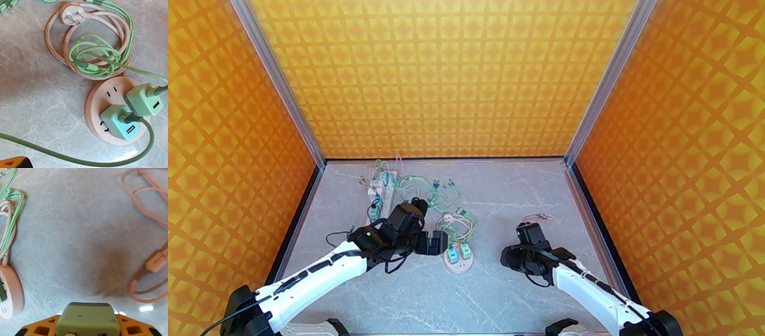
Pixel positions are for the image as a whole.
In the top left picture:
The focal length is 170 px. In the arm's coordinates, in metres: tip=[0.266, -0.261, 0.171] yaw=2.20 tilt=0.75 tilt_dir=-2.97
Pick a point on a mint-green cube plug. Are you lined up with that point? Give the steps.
Mint-green cube plug: pixel (143, 99)
Where the gripper would land if it went straight down: (61, 132)
Error right in the image ≈ 0.088 m
Error up in the image ≈ 0.046 m
Image right, in the arm's axes = (cos(yaw), sin(yaw)) = (cos(2.20), sin(2.20)) = (-0.589, 0.808)
Image up, in the arm's axes = (-sin(yaw), cos(yaw)) = (-0.808, -0.589)
Move = error right × image right + error up × image up = 0.088 × (-0.589, 0.808) + 0.046 × (-0.808, -0.589) = (-0.089, 0.044) m
New position = tip + move = (0.266, -0.261) + (-0.089, 0.044) = (0.177, -0.217) m
Length of the move = √((-0.089)² + 0.044²) = 0.099 m
Lined up (within 0.02 m)? 0.099 ≥ 0.02, so no
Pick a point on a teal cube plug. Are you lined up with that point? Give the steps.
Teal cube plug: pixel (119, 123)
Where the gripper would land if it went straight down: (61, 132)
Error right in the image ≈ 0.069 m
Error up in the image ≈ 0.017 m
Image right, in the arm's axes = (cos(yaw), sin(yaw)) = (cos(2.20), sin(2.20)) = (-0.589, 0.808)
Image up, in the arm's axes = (-sin(yaw), cos(yaw)) = (-0.808, -0.589)
Move = error right × image right + error up × image up = 0.069 × (-0.589, 0.808) + 0.017 × (-0.808, -0.589) = (-0.054, 0.046) m
New position = tip + move = (0.266, -0.261) + (-0.054, 0.046) = (0.212, -0.215) m
Length of the move = √((-0.054)² + 0.046²) = 0.071 m
Lined up (within 0.02 m)? 0.071 ≥ 0.02, so no
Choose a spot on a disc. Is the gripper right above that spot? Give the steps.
Disc: pixel (102, 96)
Where the gripper would land if it went straight down: (61, 132)
Error right in the image ≈ 0.058 m
Error up in the image ≈ 0.054 m
Image right, in the arm's axes = (cos(yaw), sin(yaw)) = (cos(2.20), sin(2.20)) = (-0.589, 0.808)
Image up, in the arm's axes = (-sin(yaw), cos(yaw)) = (-0.808, -0.589)
Move = error right × image right + error up × image up = 0.058 × (-0.589, 0.808) + 0.054 × (-0.808, -0.589) = (-0.078, 0.015) m
New position = tip + move = (0.266, -0.261) + (-0.078, 0.015) = (0.188, -0.246) m
Length of the move = √((-0.078)² + 0.015²) = 0.079 m
Lined up (within 0.02 m)? 0.079 ≥ 0.02, so no
